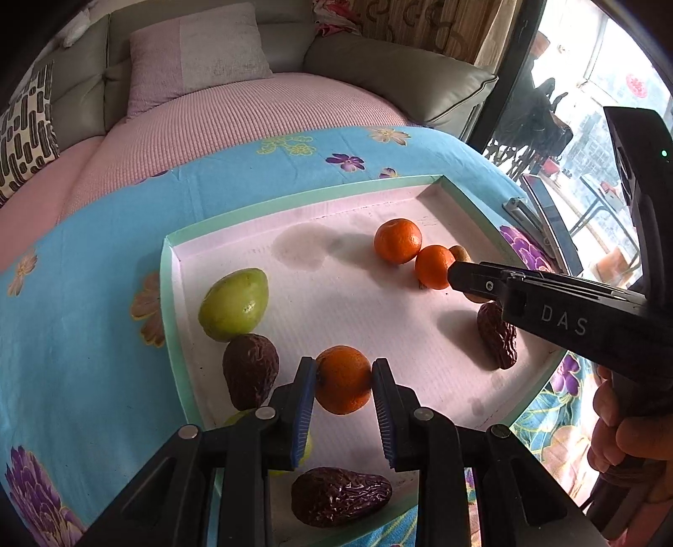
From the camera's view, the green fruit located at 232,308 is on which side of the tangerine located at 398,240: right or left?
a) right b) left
b
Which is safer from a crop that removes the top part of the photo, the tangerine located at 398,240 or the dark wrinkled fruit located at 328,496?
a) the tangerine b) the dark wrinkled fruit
b
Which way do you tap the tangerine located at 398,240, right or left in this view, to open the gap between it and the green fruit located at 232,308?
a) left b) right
b
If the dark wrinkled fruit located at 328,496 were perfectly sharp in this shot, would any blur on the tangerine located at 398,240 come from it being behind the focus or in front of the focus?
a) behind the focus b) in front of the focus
a
